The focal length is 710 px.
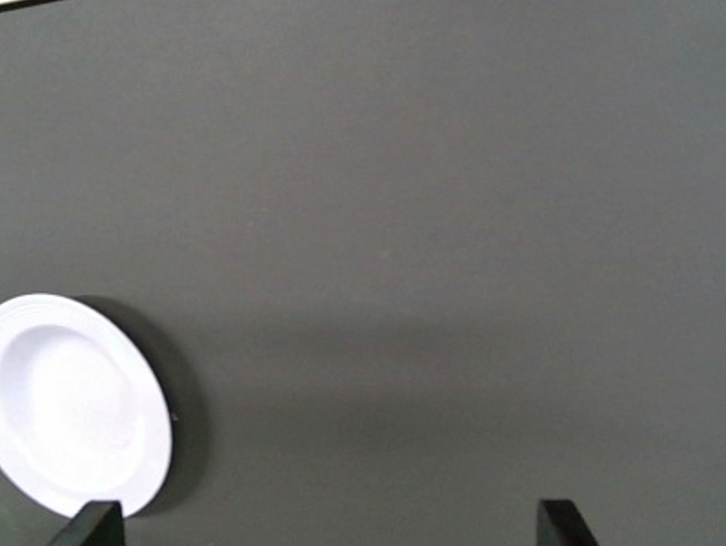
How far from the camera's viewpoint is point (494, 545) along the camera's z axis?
562 millimetres

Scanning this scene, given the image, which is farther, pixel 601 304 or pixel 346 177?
pixel 346 177

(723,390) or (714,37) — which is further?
(723,390)

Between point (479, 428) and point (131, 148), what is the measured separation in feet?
1.178

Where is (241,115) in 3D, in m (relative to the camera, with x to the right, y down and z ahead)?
(-0.093, -0.121, 0.541)

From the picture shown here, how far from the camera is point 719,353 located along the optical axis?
474 millimetres

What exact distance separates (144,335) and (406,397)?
241 millimetres

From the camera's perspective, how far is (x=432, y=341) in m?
0.537

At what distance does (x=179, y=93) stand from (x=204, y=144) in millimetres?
44

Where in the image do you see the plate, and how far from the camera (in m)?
(68, 401), 0.657 m

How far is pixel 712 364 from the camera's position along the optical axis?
0.477m

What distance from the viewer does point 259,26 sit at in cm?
51.8

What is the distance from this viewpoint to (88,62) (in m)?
0.571

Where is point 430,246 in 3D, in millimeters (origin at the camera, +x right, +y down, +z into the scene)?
(49, -19, 519)

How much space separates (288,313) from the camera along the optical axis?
57.0cm

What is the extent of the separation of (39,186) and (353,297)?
0.992 ft

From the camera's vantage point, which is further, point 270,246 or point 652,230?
point 270,246

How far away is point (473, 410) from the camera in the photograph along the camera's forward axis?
0.540m
